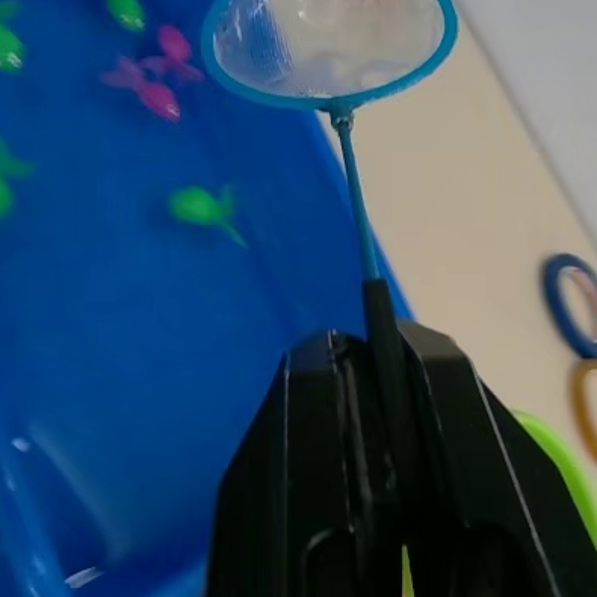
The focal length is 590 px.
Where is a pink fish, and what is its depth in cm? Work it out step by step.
Location: (154, 95)
Edges: (115, 69), (178, 107)
Size in pixels = √((178 − 115)² + (107 − 69)²) = 74 px
Physical size ≈ 3.5 cm
Distance = focal length × physical size / size in pixels = 590 × 3.5 / 74 = 27.9 cm
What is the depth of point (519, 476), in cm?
6.2
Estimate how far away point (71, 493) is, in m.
0.219
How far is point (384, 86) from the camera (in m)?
0.170
